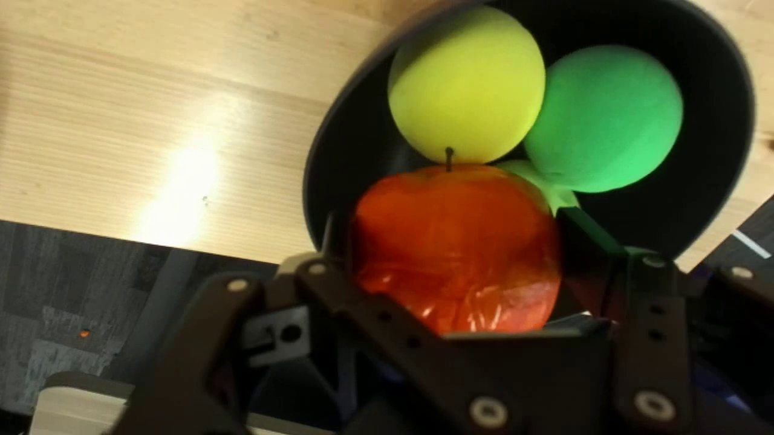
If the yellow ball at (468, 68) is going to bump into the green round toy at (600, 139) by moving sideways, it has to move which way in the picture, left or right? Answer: right
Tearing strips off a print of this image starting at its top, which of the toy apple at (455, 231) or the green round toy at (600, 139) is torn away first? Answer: the green round toy
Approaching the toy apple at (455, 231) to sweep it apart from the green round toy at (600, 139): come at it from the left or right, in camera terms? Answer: right
